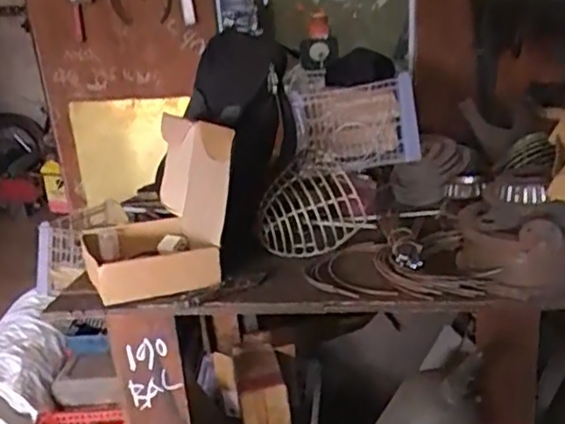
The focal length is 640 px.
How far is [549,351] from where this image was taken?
1.166 meters

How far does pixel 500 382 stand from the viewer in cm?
116.9

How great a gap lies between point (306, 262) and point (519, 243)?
40.0 cm

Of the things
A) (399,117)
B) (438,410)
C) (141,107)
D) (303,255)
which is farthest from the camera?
(141,107)

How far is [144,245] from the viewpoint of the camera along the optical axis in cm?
130.5

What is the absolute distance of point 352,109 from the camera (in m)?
1.333

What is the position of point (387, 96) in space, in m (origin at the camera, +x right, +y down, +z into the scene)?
(0.222, -0.243, 1.334)

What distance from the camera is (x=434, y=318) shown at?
5.010 feet

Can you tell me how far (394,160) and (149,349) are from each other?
0.655 m

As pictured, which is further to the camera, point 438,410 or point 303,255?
point 303,255

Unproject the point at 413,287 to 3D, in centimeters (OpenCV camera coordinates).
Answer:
(21.7, 12.6, 104.9)

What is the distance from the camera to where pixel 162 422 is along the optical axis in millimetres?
1155

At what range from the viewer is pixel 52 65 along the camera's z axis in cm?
195.7

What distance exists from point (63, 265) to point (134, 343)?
587 mm

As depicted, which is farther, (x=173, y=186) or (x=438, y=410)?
(x=173, y=186)

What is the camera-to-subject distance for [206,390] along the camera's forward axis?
1685 mm

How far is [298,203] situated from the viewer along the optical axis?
1226mm

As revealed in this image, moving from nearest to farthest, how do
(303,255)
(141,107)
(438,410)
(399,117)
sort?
1. (438,410)
2. (303,255)
3. (399,117)
4. (141,107)

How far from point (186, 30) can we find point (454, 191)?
903 millimetres

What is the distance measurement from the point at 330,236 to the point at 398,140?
0.886ft

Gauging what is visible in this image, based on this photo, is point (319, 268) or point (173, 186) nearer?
point (319, 268)

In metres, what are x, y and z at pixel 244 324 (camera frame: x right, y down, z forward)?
(-0.117, 0.352, 1.995)

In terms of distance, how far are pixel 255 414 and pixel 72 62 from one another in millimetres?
1162
